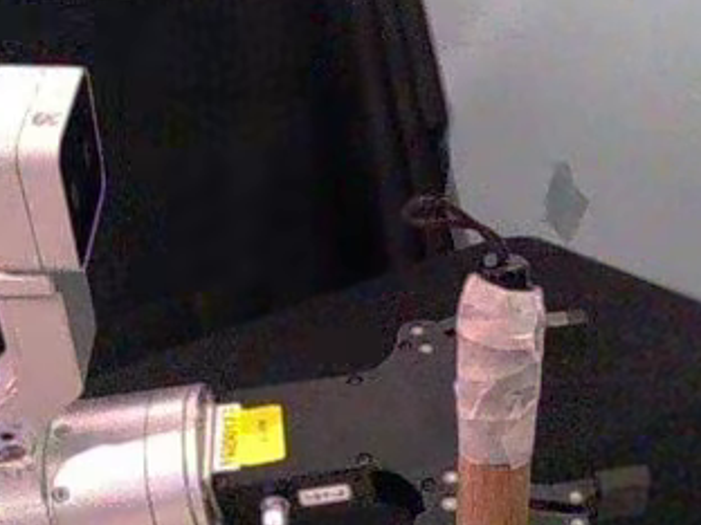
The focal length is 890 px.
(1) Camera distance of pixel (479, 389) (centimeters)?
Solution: 13
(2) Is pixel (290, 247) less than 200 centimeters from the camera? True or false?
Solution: true
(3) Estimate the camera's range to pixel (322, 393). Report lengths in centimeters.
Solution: 33
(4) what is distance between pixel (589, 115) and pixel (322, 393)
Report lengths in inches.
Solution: 18
